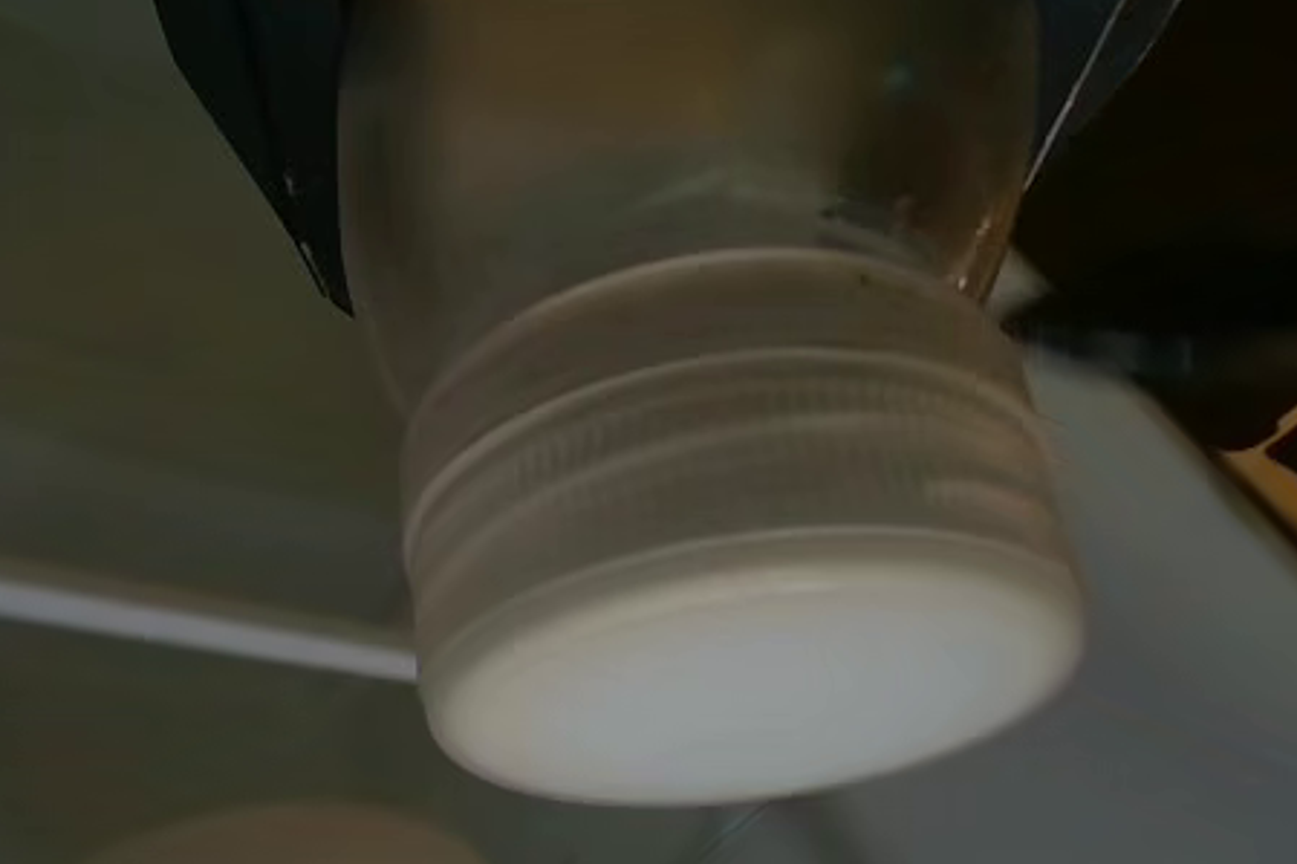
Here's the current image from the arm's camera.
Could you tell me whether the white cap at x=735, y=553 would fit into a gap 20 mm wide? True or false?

false

